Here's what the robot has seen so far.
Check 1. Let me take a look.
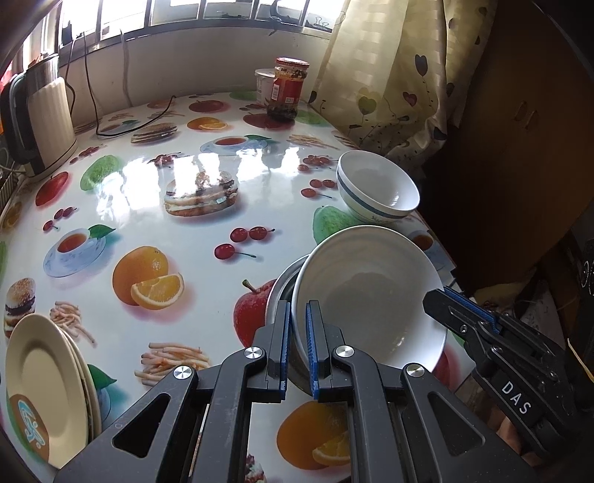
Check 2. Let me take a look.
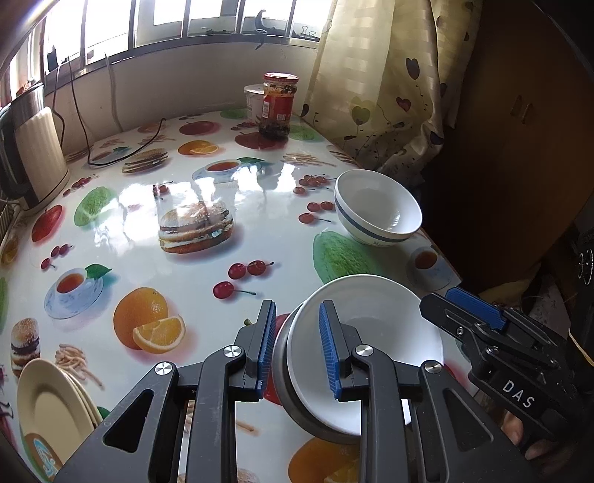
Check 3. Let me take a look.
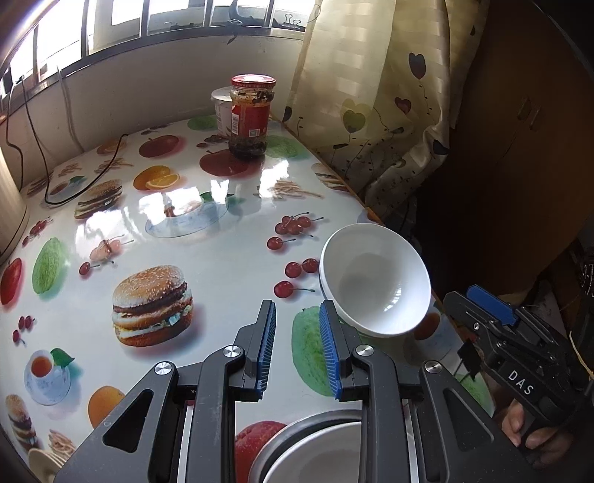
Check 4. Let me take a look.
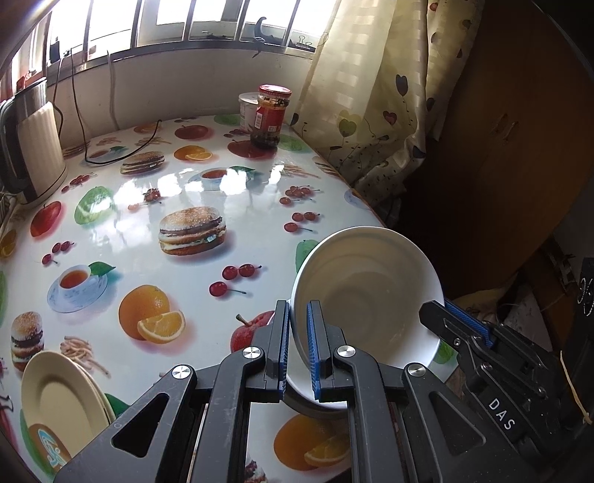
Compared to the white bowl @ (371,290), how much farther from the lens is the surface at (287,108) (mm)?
442 mm

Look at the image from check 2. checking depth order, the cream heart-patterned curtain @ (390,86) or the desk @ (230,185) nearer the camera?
the desk

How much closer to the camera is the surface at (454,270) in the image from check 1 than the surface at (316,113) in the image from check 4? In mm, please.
270 mm

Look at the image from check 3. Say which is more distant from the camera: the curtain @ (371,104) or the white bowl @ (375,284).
the curtain

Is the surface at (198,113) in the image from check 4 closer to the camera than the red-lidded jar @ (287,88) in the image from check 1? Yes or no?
no

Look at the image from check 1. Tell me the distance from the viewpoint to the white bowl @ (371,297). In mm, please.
156 mm

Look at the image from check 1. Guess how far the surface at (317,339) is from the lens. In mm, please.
85 mm

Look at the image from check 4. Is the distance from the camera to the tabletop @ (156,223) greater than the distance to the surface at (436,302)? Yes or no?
yes

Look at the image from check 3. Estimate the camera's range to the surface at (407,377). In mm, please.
62 mm

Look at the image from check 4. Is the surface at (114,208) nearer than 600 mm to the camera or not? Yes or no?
yes

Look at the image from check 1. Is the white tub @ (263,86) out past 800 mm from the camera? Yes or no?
no

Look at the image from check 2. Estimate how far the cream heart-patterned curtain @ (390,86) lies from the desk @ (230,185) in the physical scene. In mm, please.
552 mm

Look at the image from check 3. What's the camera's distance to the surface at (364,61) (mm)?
315 mm

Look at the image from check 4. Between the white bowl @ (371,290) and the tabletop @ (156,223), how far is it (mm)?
281 mm

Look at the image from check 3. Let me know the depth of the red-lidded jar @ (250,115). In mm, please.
285 mm

